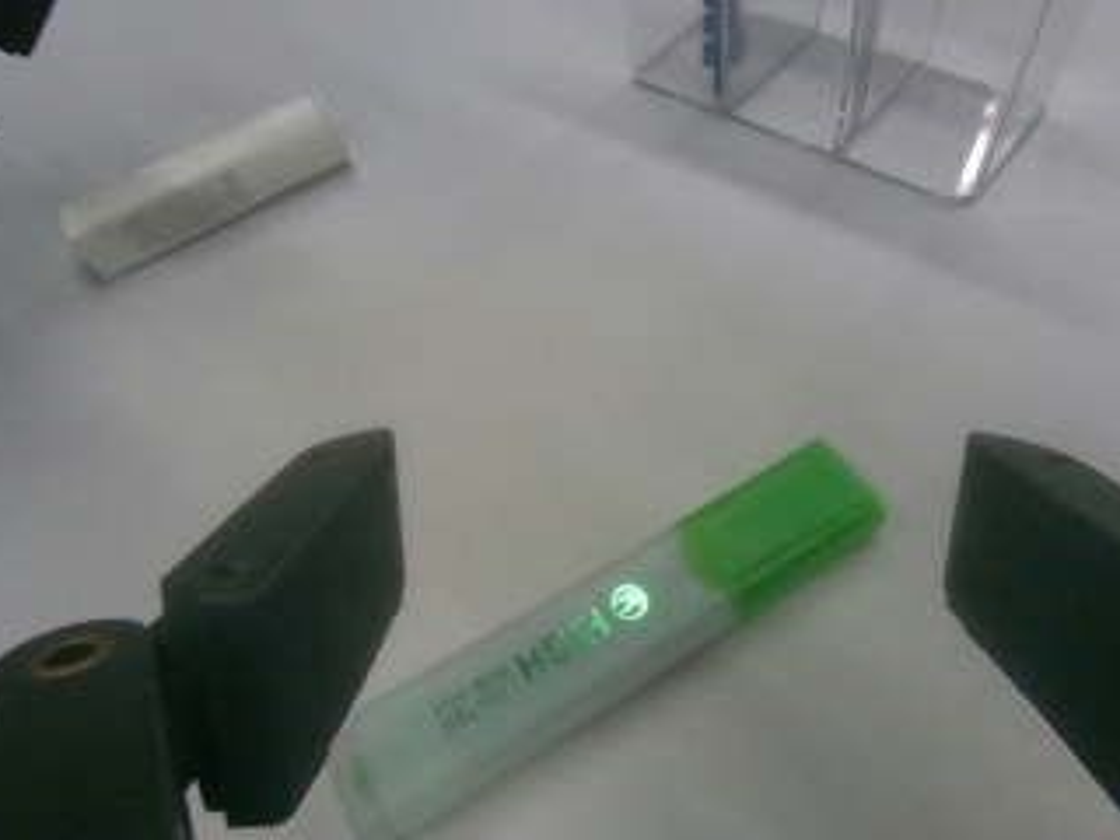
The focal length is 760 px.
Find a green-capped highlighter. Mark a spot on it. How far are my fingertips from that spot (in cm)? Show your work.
Where the fingertips would meet: pixel (664, 464), depth ≈ 11.2 cm
Green-capped highlighter: pixel (439, 740), depth ≈ 13.9 cm
Ahead = object depth − fingertip depth = 13.9 − 11.2 = 2.7 cm
Right of the fingertips ≈ -3.9 cm
Down from the fingertips ≈ 5.2 cm
Total distance = √(ahead² + right² + down²) = √(2.7² + (-3.9)² + 5.2²) = 7.0 cm
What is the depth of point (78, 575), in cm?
18.6
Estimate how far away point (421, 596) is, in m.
0.17
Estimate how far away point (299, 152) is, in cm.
24.6
